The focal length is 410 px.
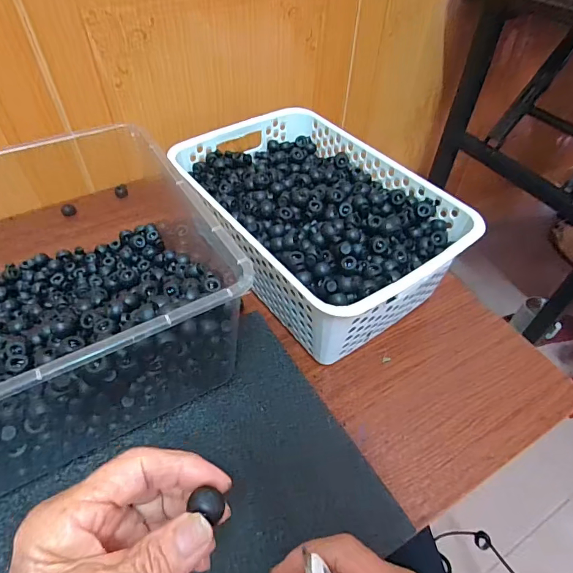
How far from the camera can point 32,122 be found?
1.649 ft

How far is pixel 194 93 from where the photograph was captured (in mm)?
584

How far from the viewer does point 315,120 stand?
533 mm

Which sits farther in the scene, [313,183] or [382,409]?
[313,183]

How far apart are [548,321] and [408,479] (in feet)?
1.899

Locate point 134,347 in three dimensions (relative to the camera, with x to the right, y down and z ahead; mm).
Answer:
(-106, 43, 286)

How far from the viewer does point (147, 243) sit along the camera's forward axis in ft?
1.610

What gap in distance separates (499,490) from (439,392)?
1.895 ft

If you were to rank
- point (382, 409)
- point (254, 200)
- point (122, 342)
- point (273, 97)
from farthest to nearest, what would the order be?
point (273, 97) → point (254, 200) → point (382, 409) → point (122, 342)

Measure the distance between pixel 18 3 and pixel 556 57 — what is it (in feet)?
2.522

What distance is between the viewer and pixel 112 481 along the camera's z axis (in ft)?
0.604

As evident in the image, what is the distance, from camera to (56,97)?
19.67 inches

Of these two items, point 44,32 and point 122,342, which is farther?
point 44,32

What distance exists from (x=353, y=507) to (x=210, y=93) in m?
0.557

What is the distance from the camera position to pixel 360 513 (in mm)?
320

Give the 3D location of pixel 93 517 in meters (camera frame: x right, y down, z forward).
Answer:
(-0.082, 0.099, 0.174)

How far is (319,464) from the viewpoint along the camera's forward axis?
34.3 centimetres

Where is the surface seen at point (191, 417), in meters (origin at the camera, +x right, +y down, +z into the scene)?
(-0.086, 0.119, 0.369)

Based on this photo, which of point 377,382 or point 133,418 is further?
point 377,382

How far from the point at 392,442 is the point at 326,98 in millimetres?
570

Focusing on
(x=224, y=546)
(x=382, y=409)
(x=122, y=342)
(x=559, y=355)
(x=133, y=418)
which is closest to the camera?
(x=122, y=342)

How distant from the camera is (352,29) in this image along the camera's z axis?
0.639m

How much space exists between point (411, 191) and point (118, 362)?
347mm
